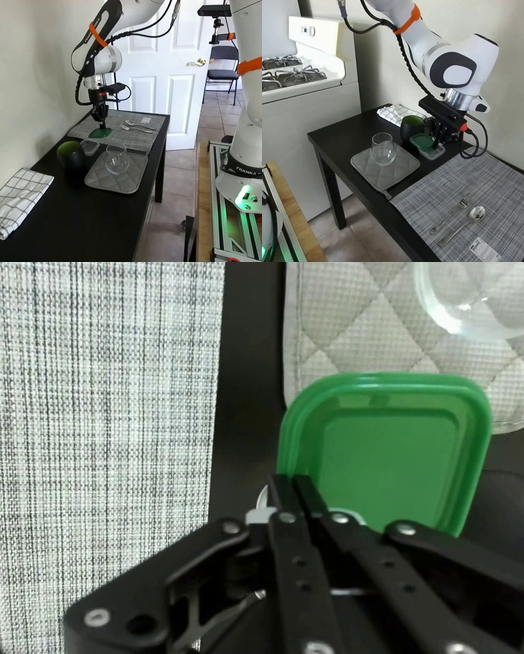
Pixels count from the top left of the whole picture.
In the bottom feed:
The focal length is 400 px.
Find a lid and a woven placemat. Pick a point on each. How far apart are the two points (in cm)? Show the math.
Lid: pixel (388, 460), depth ≈ 16.2 cm
Woven placemat: pixel (92, 413), depth ≈ 23.8 cm
Difference in the image plane ≈ 14.5 cm
Depth difference = 23.8 - 16.2 = 7.6 cm
Distance = √(difference in the image plane² + depth difference²) = √(14.5² + 7.6²) = 16.4 cm
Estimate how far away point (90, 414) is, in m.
0.238
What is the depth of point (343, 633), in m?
0.083
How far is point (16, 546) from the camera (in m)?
0.247
